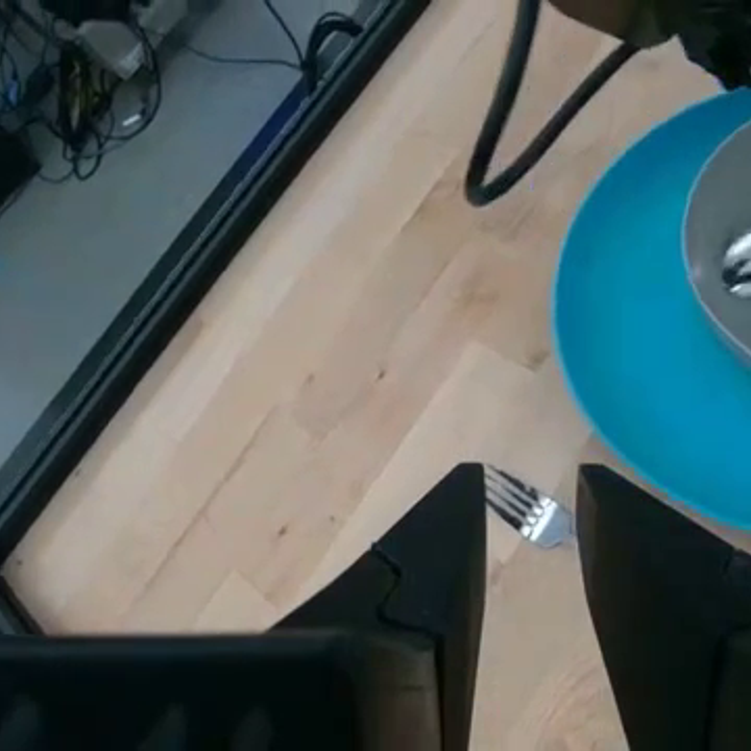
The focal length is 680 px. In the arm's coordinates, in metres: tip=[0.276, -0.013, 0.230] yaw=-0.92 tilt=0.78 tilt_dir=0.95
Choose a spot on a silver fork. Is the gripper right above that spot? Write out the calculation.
Silver fork: pixel (524, 507)
Where the gripper would land: (638, 604)
Gap right in the picture: about -0.055 m
Gap up in the picture: about 0.050 m
Picture right, in the arm's axes = (cos(yaw), sin(yaw)) = (cos(-0.92), sin(-0.92)) = (0.606, -0.796)
Picture up, in the arm's axes = (-sin(yaw), cos(yaw)) = (0.796, 0.606)
Move = gap right * picture right + gap up * picture up = -0.055 * (0.606, -0.796) + 0.050 * (0.796, 0.606) = (0.006, 0.074) m
Target = tip + move = (0.276, -0.013) + (0.006, 0.074) = (0.282, 0.061) m
Length of the move = sqrt(0.006^2 + 0.074^2) = 0.074 m
Lined up (within 0.02 m)? 0.074 >= 0.02, so no
